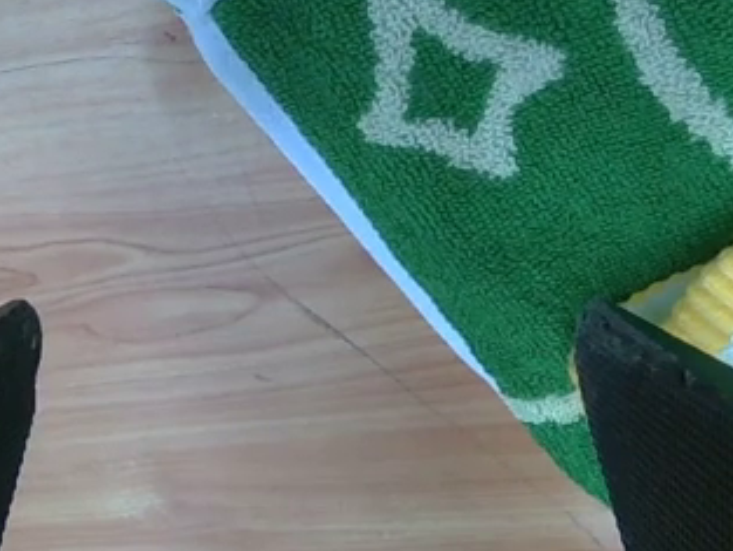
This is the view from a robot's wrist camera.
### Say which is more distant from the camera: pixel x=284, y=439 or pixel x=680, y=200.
Pixel x=284, y=439.

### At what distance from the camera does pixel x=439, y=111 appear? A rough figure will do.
6 inches.

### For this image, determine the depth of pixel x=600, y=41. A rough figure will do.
6 inches.

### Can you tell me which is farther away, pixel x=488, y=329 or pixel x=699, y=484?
Pixel x=488, y=329.

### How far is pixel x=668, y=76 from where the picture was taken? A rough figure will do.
6 inches.

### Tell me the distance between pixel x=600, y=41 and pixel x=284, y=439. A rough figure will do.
5 inches.

